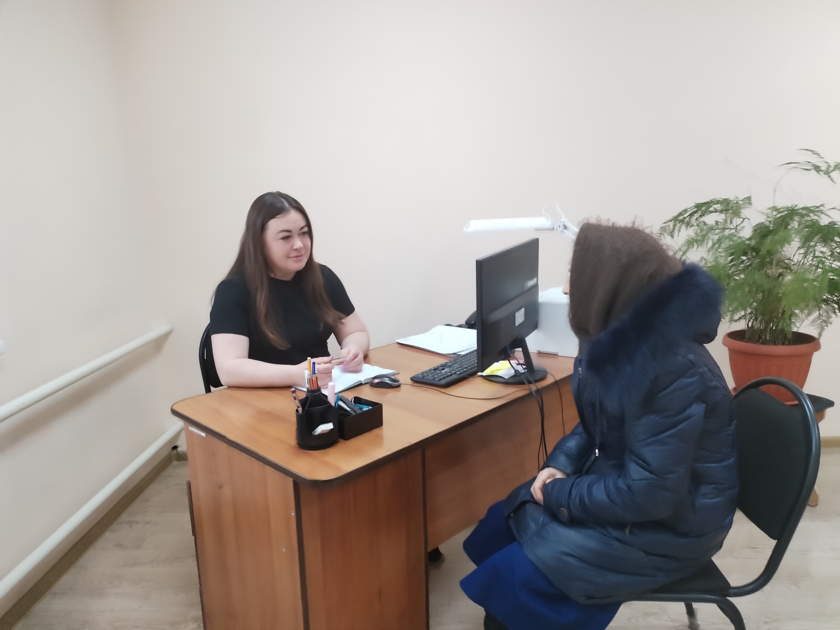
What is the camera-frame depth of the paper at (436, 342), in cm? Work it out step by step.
Opposite edges: (398, 339), (476, 349)
Real size across the view ≈ 29.0 cm
Apparent size = √((476 - 398)² + (349 - 339)²) = 79 px
Focal length ≈ 630 px
Distance from the camera = focal length · real size / apparent size = 630 · 29.0 / 79 = 231.3 cm
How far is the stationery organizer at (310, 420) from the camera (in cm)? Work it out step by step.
Opposite edges: (317, 389), (316, 449)
Real size across the view ≈ 14.0 cm
Apparent size = √((317 - 316)² + (449 - 389)²) = 60 px
Distance from the camera = focal length · real size / apparent size = 630 · 14.0 / 60 = 147.0 cm
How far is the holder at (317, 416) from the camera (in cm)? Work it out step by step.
Opposite edges: (317, 389), (317, 449)
Real size across the view ≈ 13.9 cm
Apparent size = 449 - 389 = 60 px
Distance from the camera = focal length · real size / apparent size = 630 · 13.9 / 60 = 145.9 cm
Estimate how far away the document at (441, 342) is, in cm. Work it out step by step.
Opposite edges: (397, 339), (475, 349)
Real size across the view ≈ 29.3 cm
Apparent size = √((475 - 397)² + (349 - 339)²) = 79 px
Distance from the camera = focal length · real size / apparent size = 630 · 29.3 / 79 = 233.7 cm
